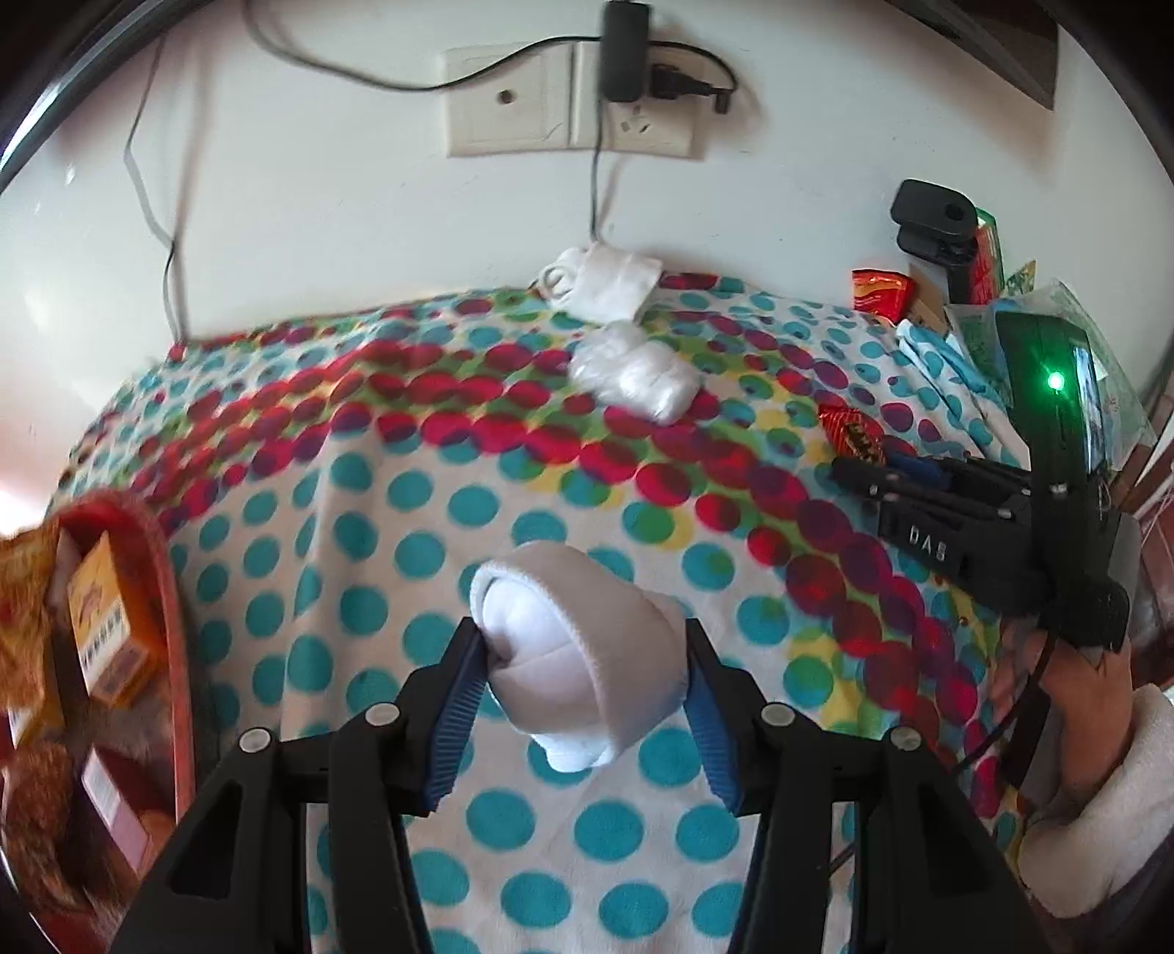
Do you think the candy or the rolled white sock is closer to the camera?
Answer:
the rolled white sock
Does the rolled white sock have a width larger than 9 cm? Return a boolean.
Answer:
false
